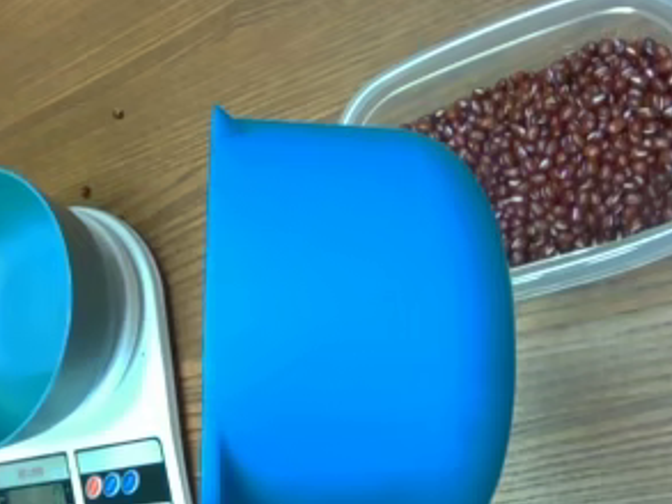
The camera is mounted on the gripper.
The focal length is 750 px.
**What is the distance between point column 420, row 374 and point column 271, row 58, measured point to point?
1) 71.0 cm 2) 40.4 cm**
2)

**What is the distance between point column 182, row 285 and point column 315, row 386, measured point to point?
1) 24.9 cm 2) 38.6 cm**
2)

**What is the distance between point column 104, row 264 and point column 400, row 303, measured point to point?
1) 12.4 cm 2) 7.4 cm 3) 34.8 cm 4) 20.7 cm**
3)

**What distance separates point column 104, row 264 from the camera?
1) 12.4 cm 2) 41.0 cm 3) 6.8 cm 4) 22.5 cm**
2)

